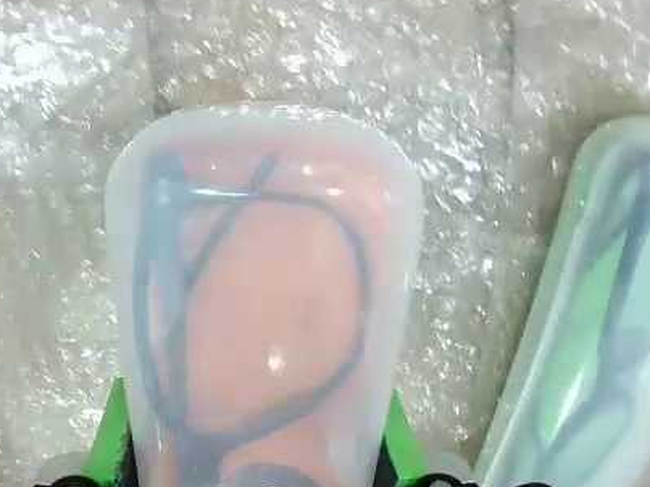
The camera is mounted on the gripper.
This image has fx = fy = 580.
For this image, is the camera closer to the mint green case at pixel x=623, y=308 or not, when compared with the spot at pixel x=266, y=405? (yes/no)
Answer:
no
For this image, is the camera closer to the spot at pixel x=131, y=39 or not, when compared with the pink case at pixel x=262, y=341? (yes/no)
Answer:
no
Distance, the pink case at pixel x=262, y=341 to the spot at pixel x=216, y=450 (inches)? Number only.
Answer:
1.1
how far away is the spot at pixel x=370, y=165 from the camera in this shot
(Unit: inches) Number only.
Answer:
4.4
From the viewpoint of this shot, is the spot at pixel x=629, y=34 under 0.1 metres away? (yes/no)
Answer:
no
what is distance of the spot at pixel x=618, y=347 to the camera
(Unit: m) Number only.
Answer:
0.160
